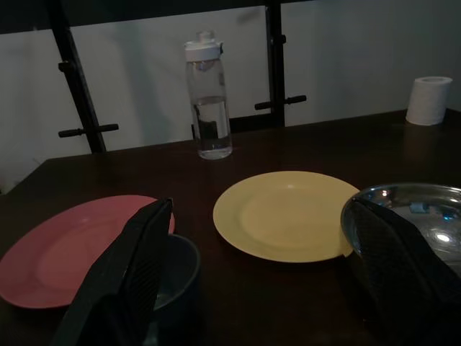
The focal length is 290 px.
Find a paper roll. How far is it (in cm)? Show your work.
Position in the image: (428, 100)
Edge pixels: (422, 125), (434, 76)
Size in pixels = sqrt((434 - 422)^2 + (125 - 76)^2) = 50 px
Actual size ≈ 10.7 cm
Distance from the camera = focal length * actual size / size in pixels = 290 * 10.7 / 50 = 62.1 cm
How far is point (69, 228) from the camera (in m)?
0.409
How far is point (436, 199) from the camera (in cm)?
29.4
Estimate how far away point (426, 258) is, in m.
0.072
